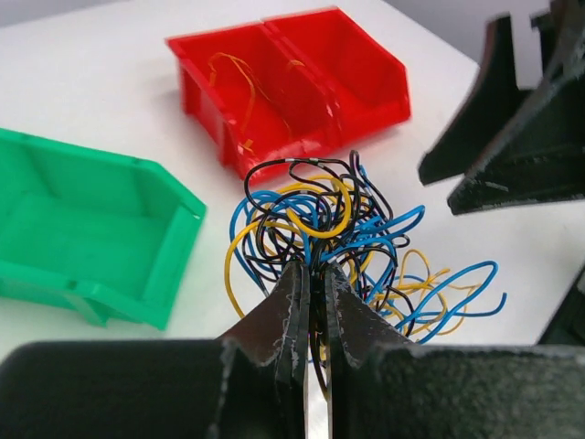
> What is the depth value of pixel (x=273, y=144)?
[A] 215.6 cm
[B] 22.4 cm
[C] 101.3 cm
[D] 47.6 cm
[D]
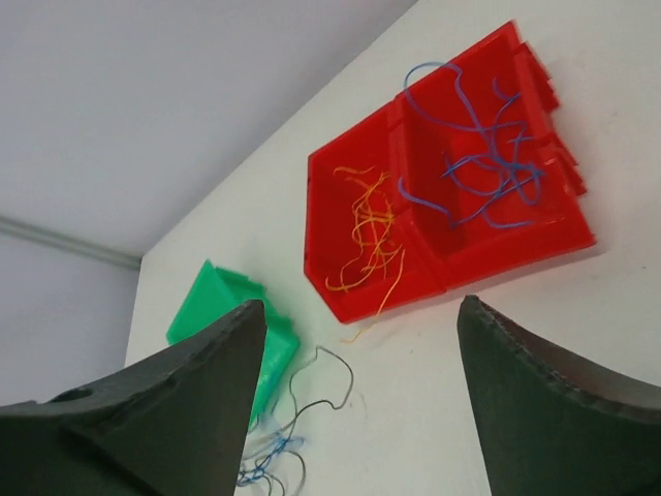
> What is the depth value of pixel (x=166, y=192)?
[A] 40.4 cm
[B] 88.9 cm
[B]
